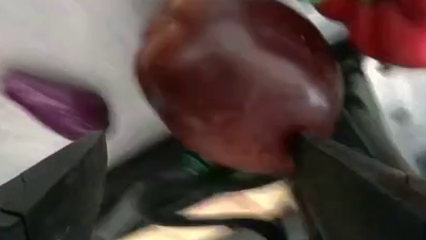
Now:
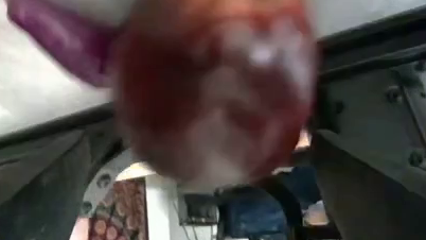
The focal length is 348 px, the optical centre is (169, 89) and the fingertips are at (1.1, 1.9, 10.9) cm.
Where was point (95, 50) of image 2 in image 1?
[77, 110]
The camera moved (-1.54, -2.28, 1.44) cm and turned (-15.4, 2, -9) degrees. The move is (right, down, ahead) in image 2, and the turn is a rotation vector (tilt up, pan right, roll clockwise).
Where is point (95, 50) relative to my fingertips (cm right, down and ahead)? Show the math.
Same point in image 1: (77, 110)
Lens distortion: small
With the camera's turn undone = (77, 110) rotated by (15.4, -2, 9) degrees = (67, -1)
Disparity in y = -1 - 50 = -51 px
Pixels from centre = -1 - 89 = -90 px
Depth = (focal length * move down - pixels from centre * move ahead) / disparity = (348 * (-2.28) - (-90) * 1.44) / (-51) = (-793.44 - (-129.6)) / (-51) = -663.84 / (-51) = 13.0 cm
Right of the camera = (x - centre x) * depth / focal length = (95 - 169) * 13.0 / 348 = -2.8 cm
Down from the camera = (y - centre y) * depth / focal length = (50 - 89) * 13.0 / 348 = -1.5 cm
From the fingertips = (right, down, depth) - fingertips = (-2.8, -1.5, 13.0) - (1.1, 1.9, 10.9) = (-3.9, -3.4, 2.1) cm
Between the fingers? no
